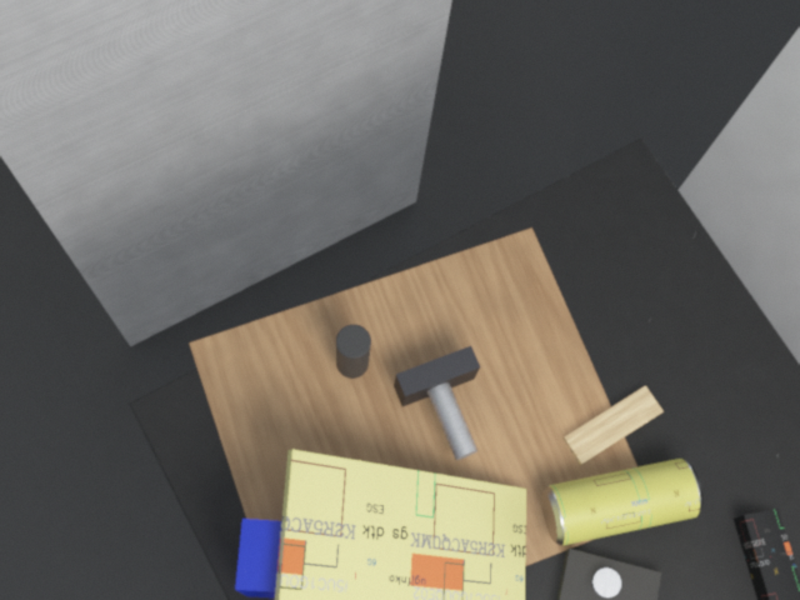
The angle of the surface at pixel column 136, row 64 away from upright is 0°.
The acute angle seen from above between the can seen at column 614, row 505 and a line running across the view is 12°.
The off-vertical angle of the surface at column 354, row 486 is 59°.
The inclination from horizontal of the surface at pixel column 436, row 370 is 0°.
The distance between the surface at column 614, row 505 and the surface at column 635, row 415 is 10.8 centimetres.
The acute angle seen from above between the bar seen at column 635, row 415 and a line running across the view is 32°.
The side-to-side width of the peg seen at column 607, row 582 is 2.5 centimetres.
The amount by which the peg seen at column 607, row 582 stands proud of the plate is 0.6 centimetres.
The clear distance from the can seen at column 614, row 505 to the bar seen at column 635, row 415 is 2.0 centimetres.
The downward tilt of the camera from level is 71°.
